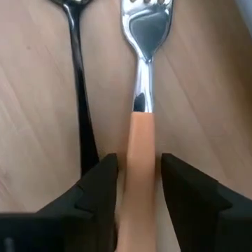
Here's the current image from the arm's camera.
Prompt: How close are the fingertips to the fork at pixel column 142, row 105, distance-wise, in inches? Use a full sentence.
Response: Right now, the fork at pixel column 142, row 105 is 1.2 in from the gripper tips.

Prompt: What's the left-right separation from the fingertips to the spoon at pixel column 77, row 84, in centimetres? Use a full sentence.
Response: The left-right offset of the spoon at pixel column 77, row 84 with respect to the end effector is 2.8 cm to the left.

